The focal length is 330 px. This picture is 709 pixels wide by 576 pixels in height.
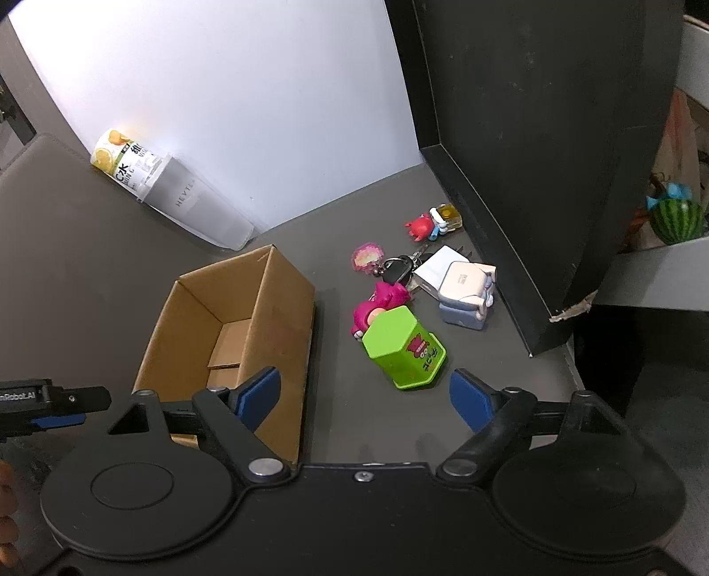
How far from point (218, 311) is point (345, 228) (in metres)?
0.20

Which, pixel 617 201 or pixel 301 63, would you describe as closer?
pixel 617 201

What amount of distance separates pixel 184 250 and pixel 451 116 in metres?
0.42

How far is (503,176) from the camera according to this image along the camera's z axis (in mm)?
277

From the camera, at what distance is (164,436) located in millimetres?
61

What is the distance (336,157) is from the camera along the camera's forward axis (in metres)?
0.45

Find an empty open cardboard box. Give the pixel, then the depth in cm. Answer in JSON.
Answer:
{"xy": [284, 328], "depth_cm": 28.3}

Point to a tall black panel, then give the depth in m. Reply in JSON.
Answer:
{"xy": [531, 156], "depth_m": 0.211}

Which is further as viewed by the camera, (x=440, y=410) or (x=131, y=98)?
(x=131, y=98)

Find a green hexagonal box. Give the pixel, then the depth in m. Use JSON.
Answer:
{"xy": [403, 350], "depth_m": 0.235}

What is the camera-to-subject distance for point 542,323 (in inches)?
9.76

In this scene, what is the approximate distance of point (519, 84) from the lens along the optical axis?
182mm

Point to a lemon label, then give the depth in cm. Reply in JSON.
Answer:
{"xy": [131, 164], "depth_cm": 34.3}

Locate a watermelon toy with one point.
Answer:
(675, 219)

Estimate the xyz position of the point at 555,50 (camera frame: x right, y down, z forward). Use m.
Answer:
(0.109, -0.138, 0.124)

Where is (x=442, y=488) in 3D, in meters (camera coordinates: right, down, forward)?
(0.014, 0.035, 0.051)

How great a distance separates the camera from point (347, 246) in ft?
1.34

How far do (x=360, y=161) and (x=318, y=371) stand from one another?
30.7 cm

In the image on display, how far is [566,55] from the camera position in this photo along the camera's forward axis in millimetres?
118

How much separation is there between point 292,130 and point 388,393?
0.36 m

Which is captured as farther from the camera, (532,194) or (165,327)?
(165,327)

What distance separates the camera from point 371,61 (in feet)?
1.12
